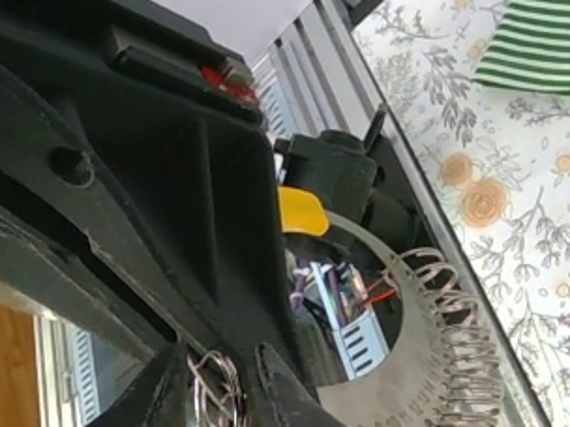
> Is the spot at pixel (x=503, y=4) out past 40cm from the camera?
Yes.
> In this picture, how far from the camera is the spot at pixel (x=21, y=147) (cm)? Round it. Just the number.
15
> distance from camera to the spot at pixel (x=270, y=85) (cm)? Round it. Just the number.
80
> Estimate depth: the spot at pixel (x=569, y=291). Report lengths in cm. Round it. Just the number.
51
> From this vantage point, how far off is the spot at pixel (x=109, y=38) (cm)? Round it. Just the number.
17
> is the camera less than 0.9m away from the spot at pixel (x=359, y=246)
Yes.
